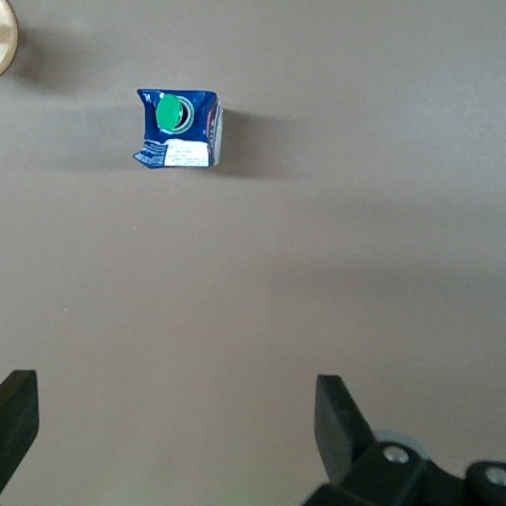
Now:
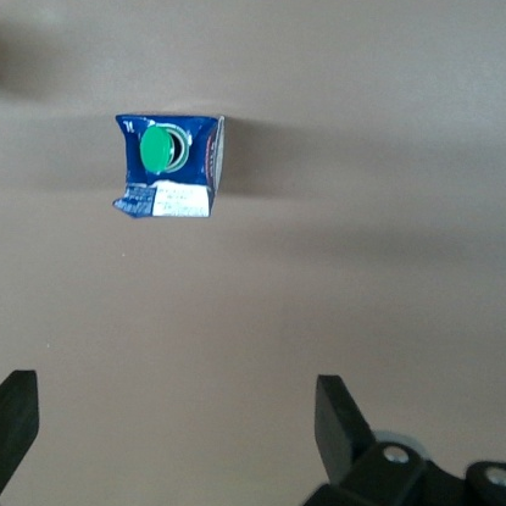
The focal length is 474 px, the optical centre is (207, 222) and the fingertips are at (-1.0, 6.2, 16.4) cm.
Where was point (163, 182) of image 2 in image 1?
[173, 141]
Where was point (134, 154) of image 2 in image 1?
[151, 118]
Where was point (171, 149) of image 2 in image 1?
[180, 112]
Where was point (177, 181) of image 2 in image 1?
[184, 139]
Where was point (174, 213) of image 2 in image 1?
[182, 164]
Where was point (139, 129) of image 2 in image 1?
[155, 100]
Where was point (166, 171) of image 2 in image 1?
[175, 132]
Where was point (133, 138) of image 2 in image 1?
[150, 106]
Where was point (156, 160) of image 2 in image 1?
[168, 122]
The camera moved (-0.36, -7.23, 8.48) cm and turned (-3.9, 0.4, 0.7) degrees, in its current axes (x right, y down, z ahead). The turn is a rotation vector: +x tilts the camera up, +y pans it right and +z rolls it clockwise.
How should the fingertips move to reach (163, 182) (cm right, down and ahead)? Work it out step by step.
Same point in image 1: (173, 141)
Lens distortion: small
Without the rotation = (173, 141) rotated by (3.9, -0.4, -0.7) degrees = (168, 108)
Parallax in y = 108 - 182 = -74 px
Pixels from centre = 108 - 222 = -114 px
Depth = (focal length * move down - pixels from centre * move ahead) / parallax = (474 * (-7.23) - (-114) * 8.48) / (-74) = (-3427.02 - (-966.72)) / (-74) = -2460.3 / (-74) = 33.2 cm
Right of the camera = (x - centre x) * depth / focal length = (163 - 207) * 33.2 / 474 = -3.1 cm
Down from the camera = (y - centre y) * depth / focal length = (182 - 222) * 33.2 / 474 = -2.8 cm
Offset = (right, down, depth) - fingertips = (-3.1, -2.8, 33.2) - (-1.0, 6.2, 16.4) = (-2.1, -9.0, 16.8) cm
Between the fingers? no
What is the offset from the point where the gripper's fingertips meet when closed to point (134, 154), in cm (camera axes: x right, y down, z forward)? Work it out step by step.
Same point in image 1: (151, 118)
Lens distortion: small
Without the rotation = (151, 118) rotated by (3.9, -0.4, -0.7) degrees = (145, 84)
Parallax in y = 84 - 154 = -70 px
Pixels from centre = 84 - 222 = -138 px
Depth = (focal length * move down - pixels from centre * move ahead) / parallax = (474 * (-7.23) - (-138) * 8.48) / (-70) = (-3427.02 - (-1170.24)) / (-70) = -2256.78 / (-70) = 32.2 cm
Right of the camera = (x - centre x) * depth / focal length = (134 - 207) * 32.2 / 474 = -5.0 cm
Down from the camera = (y - centre y) * depth / focal length = (154 - 222) * 32.2 / 474 = -4.6 cm
Offset = (right, down, depth) - fingertips = (-5.0, -4.6, 32.2) - (-1.0, 6.2, 16.4) = (-4.0, -10.8, 15.8) cm
Between the fingers? no
